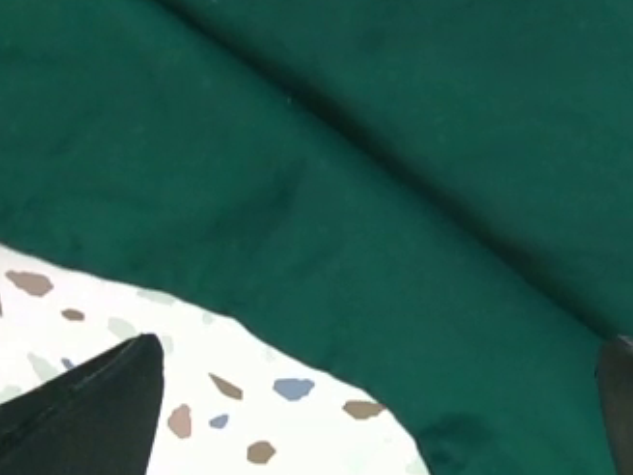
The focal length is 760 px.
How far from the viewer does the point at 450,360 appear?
307 mm

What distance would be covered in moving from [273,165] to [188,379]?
115 millimetres

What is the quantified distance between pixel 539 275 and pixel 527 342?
0.030 m

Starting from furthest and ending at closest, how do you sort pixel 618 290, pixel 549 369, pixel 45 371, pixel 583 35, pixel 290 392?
pixel 45 371 > pixel 290 392 > pixel 549 369 > pixel 618 290 > pixel 583 35

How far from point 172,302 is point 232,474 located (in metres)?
0.095

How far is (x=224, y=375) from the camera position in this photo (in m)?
0.340

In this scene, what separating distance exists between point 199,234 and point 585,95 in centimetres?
15.4

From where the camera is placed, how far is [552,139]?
0.262 m

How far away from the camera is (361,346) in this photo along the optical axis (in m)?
0.313

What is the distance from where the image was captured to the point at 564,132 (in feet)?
0.852

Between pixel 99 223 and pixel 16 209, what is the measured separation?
3.4 cm

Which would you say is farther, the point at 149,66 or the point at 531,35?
the point at 149,66

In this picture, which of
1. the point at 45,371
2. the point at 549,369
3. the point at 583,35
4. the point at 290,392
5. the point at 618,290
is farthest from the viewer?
the point at 45,371

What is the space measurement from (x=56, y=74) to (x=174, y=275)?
0.289ft

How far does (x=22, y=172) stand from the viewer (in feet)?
1.010

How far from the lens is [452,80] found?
261 mm

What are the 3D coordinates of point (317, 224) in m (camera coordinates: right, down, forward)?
(0.001, -0.005, 0.294)

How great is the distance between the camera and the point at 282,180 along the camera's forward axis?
289mm

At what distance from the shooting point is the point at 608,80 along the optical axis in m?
0.250

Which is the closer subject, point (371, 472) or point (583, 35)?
point (583, 35)

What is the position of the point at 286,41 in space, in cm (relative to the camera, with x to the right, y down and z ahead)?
(-1.0, -6.8, 26.9)

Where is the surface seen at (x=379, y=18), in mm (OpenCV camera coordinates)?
(22, -74, 258)

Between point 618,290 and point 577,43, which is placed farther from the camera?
point 618,290
